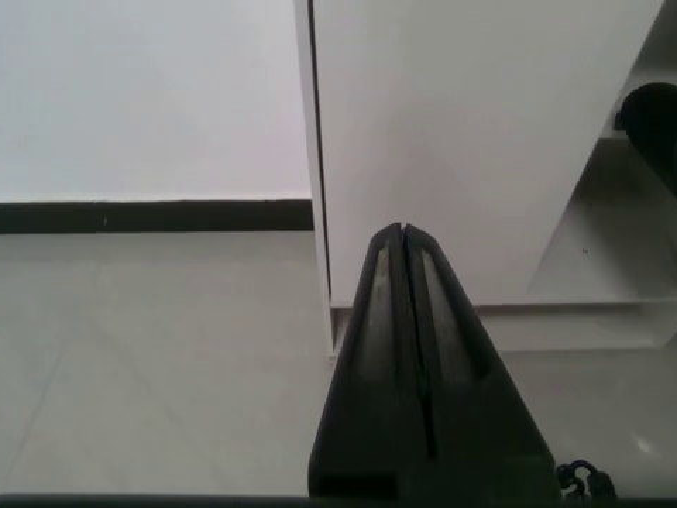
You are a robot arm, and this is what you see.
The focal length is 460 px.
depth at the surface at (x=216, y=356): 0.57 metres
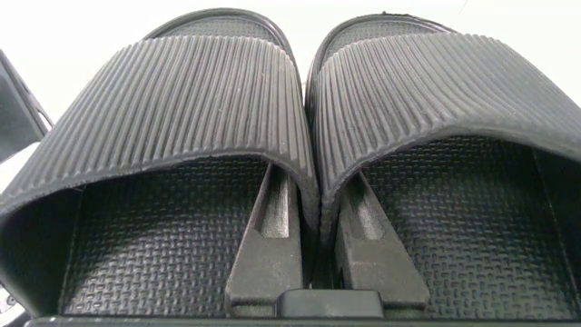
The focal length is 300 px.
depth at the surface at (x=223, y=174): 0.10 metres
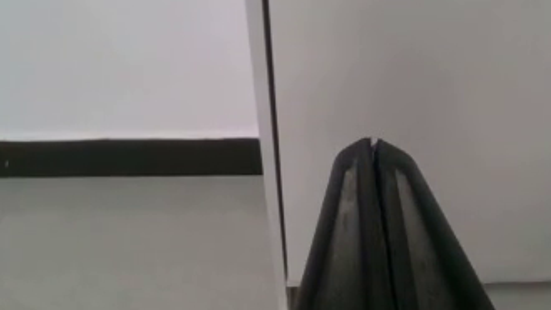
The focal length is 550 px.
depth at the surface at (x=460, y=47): 0.26 metres
